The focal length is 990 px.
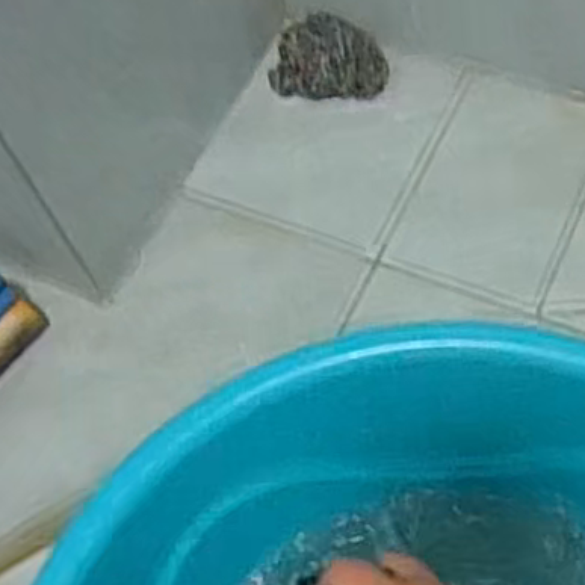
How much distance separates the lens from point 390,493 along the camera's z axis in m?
0.652

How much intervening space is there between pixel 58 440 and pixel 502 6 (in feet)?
1.677

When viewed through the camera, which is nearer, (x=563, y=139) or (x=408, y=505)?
(x=408, y=505)

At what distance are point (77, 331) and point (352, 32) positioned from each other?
352 mm

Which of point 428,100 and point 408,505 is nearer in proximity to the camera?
point 408,505

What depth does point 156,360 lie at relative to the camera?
807mm

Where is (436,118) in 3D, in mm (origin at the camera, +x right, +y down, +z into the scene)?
(127, -154, 867)

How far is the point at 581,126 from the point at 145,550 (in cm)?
51.9

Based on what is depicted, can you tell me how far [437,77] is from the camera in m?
0.894

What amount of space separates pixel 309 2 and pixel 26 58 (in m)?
0.352

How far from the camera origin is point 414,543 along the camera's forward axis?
25.67 inches

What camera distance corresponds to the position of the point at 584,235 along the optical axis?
78.9 centimetres

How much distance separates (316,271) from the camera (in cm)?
81.4

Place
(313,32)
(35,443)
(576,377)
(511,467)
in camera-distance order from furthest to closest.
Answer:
1. (313,32)
2. (35,443)
3. (511,467)
4. (576,377)

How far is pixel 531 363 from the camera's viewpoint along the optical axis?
0.558 m

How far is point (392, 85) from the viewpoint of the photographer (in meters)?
0.903

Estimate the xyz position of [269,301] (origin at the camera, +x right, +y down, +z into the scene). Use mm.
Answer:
(-18, 7, 811)

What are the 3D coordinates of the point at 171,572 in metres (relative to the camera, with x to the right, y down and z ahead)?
(-0.070, 0.164, 0.587)

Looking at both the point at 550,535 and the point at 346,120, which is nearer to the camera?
the point at 550,535

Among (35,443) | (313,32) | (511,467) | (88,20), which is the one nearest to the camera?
(511,467)

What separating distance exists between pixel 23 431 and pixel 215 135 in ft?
0.992

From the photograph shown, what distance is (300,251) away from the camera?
0.823 m

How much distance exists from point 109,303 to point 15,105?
0.711ft
